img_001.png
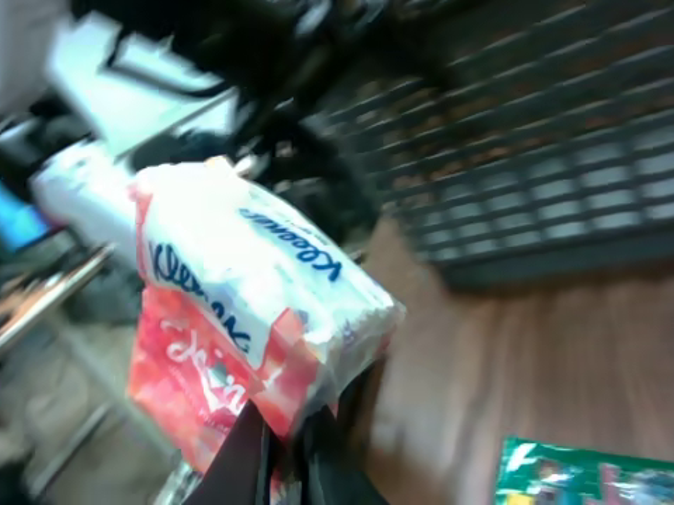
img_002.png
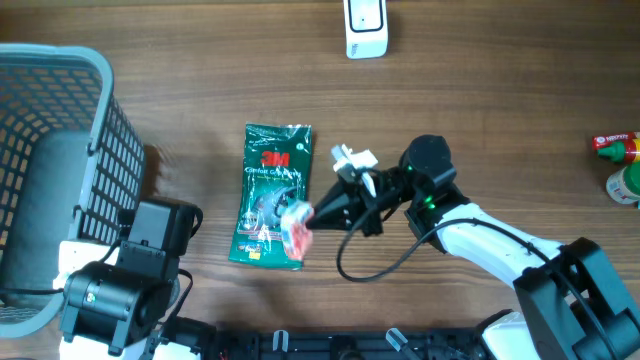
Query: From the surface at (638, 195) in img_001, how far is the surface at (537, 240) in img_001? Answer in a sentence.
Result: The distance of the surface at (638, 195) in img_001 from the surface at (537, 240) in img_001 is about 0.083 m.
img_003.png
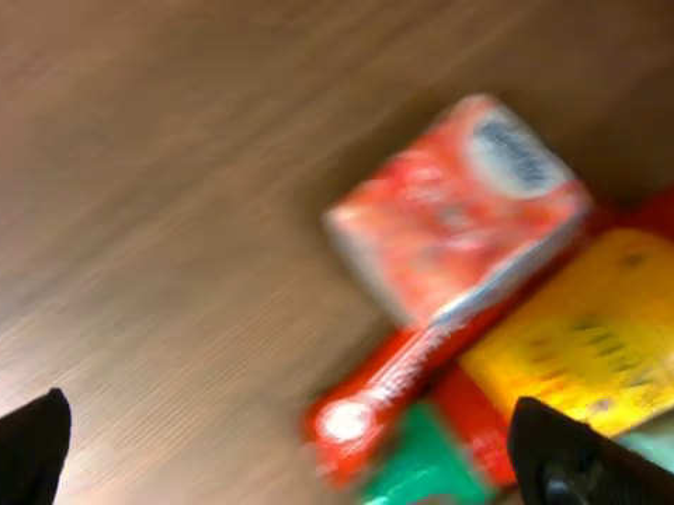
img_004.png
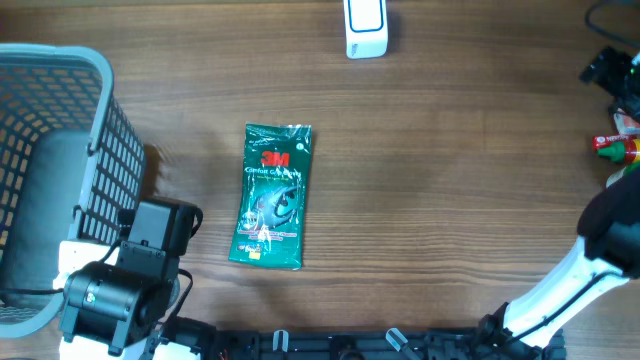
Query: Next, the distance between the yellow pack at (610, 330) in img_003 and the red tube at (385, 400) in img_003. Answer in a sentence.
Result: The yellow pack at (610, 330) in img_003 and the red tube at (385, 400) in img_003 sit about 0.077 m from each other.
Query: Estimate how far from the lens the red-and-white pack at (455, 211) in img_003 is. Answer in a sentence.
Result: The red-and-white pack at (455, 211) in img_003 sits 0.167 m from the camera.
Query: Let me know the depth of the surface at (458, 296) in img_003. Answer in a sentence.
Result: Measured from the camera, the surface at (458, 296) in img_003 is 0.165 m away.
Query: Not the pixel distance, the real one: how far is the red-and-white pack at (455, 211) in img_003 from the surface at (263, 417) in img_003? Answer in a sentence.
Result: The distance separating the red-and-white pack at (455, 211) in img_003 and the surface at (263, 417) in img_003 is roughly 0.110 m.
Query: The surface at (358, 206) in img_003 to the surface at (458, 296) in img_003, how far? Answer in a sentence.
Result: Going straight from the surface at (358, 206) in img_003 to the surface at (458, 296) in img_003 covers 0.048 m.
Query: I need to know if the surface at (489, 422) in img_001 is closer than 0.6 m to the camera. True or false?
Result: true
